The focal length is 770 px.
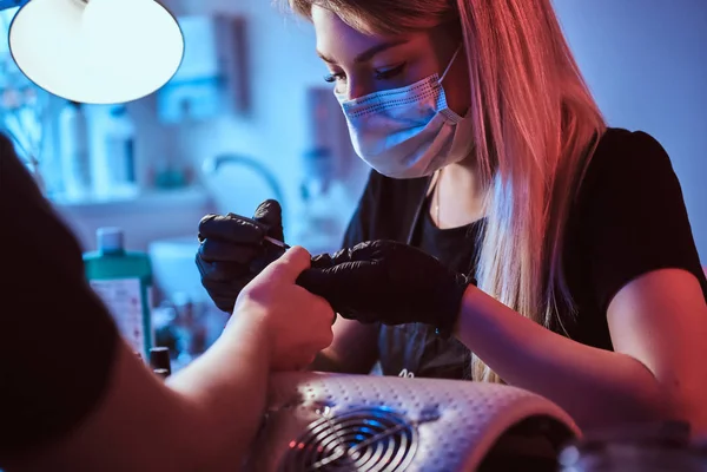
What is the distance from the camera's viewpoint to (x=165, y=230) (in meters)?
3.21

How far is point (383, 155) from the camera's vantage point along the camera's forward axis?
3.90 feet

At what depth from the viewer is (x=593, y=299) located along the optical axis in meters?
1.08

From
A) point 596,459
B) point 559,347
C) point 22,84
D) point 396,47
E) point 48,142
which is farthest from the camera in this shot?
point 48,142

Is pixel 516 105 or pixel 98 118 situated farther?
pixel 98 118

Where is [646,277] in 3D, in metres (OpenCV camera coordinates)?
(0.37, 0.05, 0.96)

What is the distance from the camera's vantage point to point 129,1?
1070 mm

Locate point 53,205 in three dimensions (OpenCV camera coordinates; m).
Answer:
(-0.20, -0.02, 0.52)

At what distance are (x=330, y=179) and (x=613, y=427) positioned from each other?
206cm

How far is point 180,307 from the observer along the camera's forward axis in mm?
2115

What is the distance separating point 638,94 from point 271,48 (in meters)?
1.77

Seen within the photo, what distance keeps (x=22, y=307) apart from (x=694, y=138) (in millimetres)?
1462

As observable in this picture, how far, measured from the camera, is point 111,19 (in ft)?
3.59

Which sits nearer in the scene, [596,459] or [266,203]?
[596,459]

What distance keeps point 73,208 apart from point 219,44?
0.87 metres

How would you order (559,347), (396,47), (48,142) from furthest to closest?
(48,142)
(396,47)
(559,347)

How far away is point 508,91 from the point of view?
1076 millimetres

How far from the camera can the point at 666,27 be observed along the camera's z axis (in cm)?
158

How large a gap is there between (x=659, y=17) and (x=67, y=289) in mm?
1470

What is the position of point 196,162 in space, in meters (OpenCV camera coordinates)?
(-0.70, -0.33, 3.43)

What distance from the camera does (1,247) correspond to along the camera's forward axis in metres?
0.45

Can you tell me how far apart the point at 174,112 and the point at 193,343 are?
1.47 meters

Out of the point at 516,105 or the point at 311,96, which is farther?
the point at 311,96
